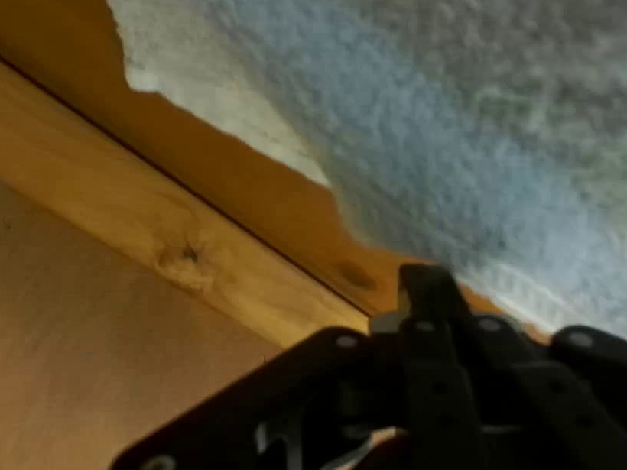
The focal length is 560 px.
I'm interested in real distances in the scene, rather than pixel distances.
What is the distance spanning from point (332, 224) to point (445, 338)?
11.6 centimetres

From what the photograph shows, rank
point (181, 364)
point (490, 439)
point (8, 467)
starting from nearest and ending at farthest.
point (490, 439) < point (8, 467) < point (181, 364)

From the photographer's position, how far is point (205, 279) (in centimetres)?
27.5

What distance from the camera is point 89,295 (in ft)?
0.82

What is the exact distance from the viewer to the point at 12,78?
0.770 feet

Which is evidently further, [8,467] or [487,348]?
[8,467]

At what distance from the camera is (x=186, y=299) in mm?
270

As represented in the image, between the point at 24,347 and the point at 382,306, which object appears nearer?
the point at 24,347

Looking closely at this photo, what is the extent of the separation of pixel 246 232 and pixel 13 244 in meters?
0.10

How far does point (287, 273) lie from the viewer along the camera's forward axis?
0.978 ft

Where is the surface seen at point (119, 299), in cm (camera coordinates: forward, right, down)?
(25.5, -8.7, 2.9)

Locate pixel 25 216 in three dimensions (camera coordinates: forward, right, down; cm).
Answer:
(23.7, -12.0, -0.8)

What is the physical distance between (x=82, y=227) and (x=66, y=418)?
0.269 ft

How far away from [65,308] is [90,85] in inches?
3.76

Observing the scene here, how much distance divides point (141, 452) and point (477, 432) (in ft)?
0.17

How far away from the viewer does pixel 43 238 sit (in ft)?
0.79

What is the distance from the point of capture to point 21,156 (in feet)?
0.78

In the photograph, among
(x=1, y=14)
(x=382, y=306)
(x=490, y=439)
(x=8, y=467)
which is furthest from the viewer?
(x=382, y=306)

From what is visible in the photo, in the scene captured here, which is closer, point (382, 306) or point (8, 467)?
point (8, 467)

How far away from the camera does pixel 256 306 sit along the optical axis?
0.946ft

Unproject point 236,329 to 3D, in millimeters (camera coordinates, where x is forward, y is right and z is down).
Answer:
(283, -38, 48)

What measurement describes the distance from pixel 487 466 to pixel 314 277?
232 millimetres

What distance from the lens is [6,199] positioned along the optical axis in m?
0.23
